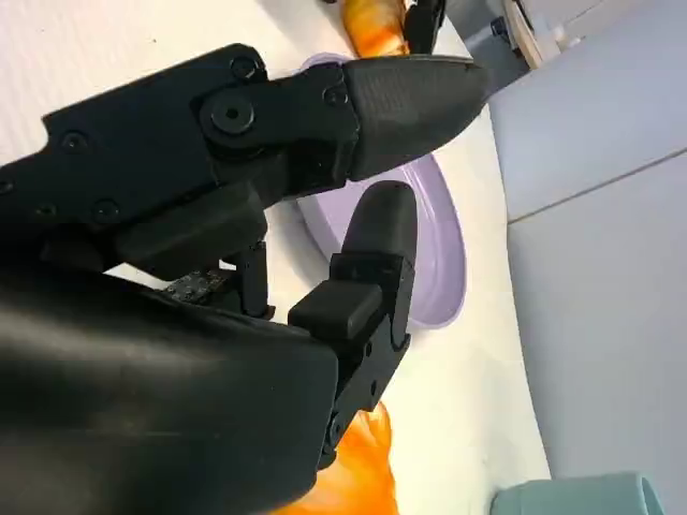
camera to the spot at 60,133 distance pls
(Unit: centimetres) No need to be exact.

Somewhere near 6 cm.

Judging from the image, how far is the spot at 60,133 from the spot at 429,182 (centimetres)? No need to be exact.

roughly 32 cm

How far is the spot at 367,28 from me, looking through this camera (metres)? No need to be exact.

The depth is 0.35 m.

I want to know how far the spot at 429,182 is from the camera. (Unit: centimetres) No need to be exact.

35 cm, roughly.

